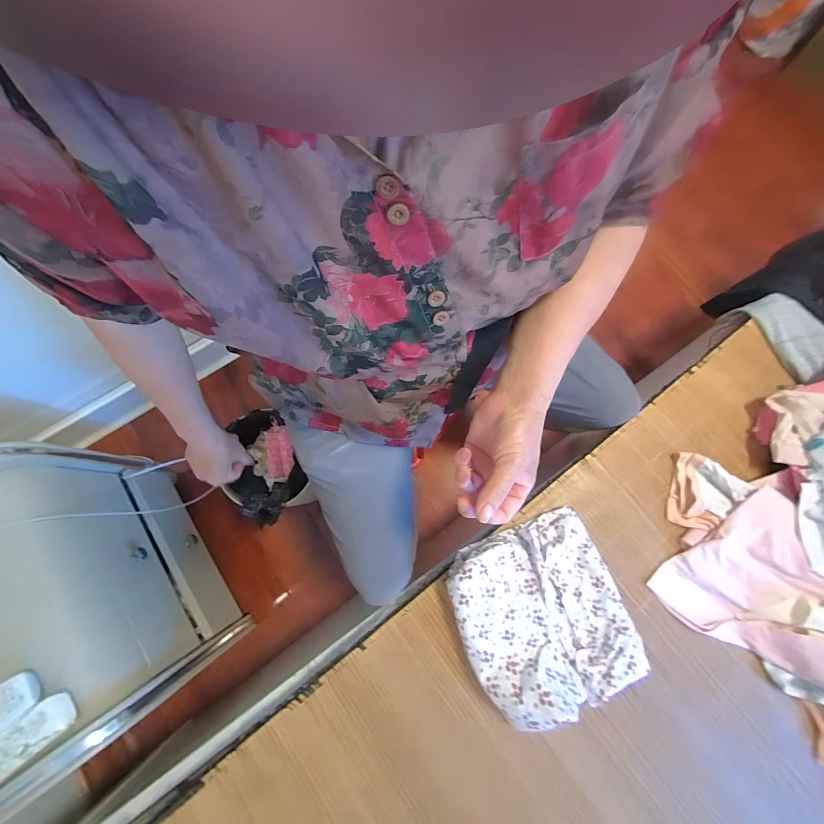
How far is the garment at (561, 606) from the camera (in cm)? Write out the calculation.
Edge pixels: (493, 534), (578, 720)
True span ≈ 28.7 cm
Span in the image = √((578 − 493)² + (720 − 534)²) = 205 px
Focal length ≈ 350 px
Depth = focal length × true span ÷ span in the image = 350 × 28.7 ÷ 205 = 49.0 cm
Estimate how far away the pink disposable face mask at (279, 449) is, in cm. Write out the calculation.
Edge pixels: (279, 424), (278, 481)
True span ≈ 12.8 cm
Span in the image = √((279 − 278)² + (481 − 424)²) = 57 px
Depth = focal length × true span ÷ span in the image = 350 × 12.8 ÷ 57 = 78.6 cm
